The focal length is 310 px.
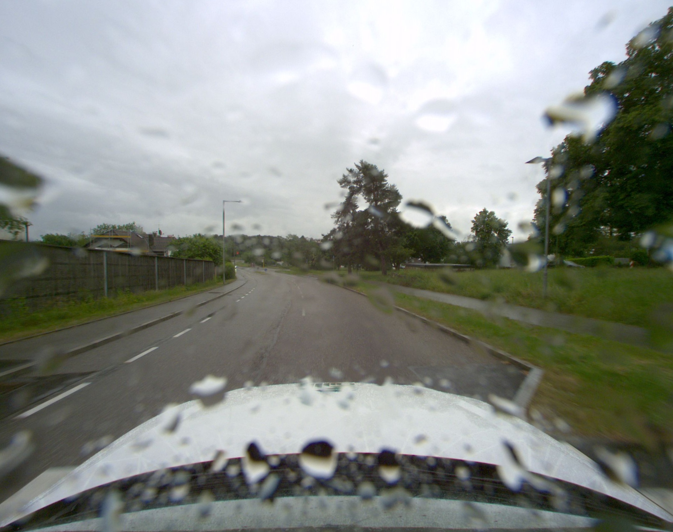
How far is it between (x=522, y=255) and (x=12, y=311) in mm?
71058

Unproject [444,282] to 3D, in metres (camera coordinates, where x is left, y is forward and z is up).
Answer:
(-6.29, 18.10, -0.98)

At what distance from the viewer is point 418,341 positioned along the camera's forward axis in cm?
641

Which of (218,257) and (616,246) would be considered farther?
(616,246)

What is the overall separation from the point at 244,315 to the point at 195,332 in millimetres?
2639

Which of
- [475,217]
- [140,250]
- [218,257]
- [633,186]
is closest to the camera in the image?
[633,186]

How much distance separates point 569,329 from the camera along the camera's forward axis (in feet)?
23.8

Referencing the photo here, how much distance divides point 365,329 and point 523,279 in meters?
10.5

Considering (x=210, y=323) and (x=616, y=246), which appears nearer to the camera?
(x=210, y=323)

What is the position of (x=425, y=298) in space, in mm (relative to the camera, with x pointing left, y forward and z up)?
(-4023, 14105, -1456)

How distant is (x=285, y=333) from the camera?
723cm

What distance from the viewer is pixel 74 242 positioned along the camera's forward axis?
4033cm

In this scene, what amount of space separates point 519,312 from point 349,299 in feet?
23.5

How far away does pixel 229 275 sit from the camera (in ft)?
143

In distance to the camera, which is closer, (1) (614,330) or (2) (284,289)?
(1) (614,330)

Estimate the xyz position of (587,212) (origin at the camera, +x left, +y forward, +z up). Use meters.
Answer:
(-15.70, 19.78, 3.35)

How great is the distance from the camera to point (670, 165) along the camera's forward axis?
1743 cm

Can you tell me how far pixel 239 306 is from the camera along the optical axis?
13.0 m

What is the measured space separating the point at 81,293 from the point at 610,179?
31696 millimetres

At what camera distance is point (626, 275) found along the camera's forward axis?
11.0 meters

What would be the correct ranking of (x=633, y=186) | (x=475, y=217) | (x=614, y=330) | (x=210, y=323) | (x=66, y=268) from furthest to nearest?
(x=475, y=217) → (x=633, y=186) → (x=66, y=268) → (x=210, y=323) → (x=614, y=330)

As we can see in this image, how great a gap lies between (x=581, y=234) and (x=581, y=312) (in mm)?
16735

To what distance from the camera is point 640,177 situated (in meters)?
18.5
